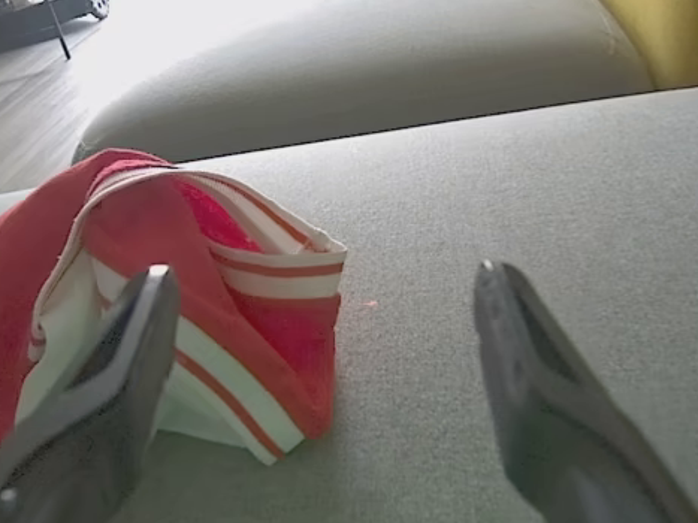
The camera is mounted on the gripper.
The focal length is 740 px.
From the viewpoint of this photo, point [419, 375] is 27.0 centimetres away.
The distance from the camera to point [253, 338] is 24.8 centimetres.
The vector from point [320, 336] to point [393, 302] has a length of 5.4 centimetres.
Seen from the camera, of point [90, 511] and point [320, 336] the further one is point [320, 336].
